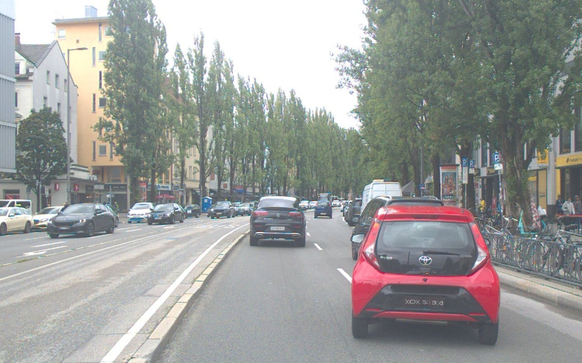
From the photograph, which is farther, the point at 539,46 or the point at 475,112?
the point at 475,112

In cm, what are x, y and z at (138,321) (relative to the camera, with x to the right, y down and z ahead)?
(-180, 156, 773)

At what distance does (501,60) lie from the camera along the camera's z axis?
1030 inches

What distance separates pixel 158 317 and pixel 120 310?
2.75 feet

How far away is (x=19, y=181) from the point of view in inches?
2759

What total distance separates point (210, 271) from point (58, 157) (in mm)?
59143

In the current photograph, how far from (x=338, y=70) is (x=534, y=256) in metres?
19.2

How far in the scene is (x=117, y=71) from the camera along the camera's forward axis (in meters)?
72.2

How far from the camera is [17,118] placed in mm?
73281

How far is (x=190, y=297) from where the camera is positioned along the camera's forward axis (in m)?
9.60

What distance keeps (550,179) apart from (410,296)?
40447 mm

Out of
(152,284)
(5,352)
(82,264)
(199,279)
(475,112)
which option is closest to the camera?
(5,352)

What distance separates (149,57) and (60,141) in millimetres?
13381

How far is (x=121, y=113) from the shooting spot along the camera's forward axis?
73.3 metres

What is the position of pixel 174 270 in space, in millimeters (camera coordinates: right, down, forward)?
(-2321, 1696, 13130)

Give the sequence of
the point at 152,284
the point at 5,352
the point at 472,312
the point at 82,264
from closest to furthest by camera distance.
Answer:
the point at 5,352 < the point at 472,312 < the point at 152,284 < the point at 82,264

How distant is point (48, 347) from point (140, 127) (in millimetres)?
68718

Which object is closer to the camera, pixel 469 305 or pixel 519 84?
pixel 469 305

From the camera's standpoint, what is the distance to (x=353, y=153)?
77.0 m

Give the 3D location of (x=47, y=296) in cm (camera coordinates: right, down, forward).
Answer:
(-359, 161, 973)

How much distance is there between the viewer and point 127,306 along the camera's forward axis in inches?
344

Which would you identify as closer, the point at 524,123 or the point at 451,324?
the point at 451,324

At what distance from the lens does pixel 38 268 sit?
46.0 ft
